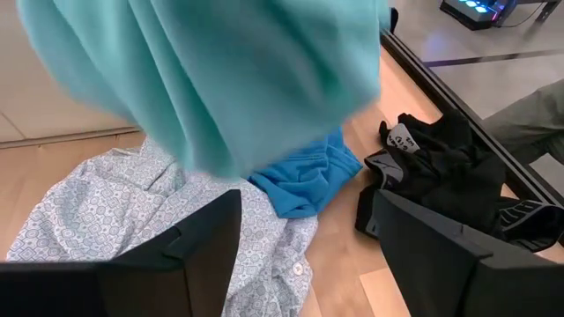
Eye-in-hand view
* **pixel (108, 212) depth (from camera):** 9.5in
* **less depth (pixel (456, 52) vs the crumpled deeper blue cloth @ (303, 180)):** the crumpled deeper blue cloth @ (303, 180)
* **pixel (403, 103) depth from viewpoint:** 18.2in
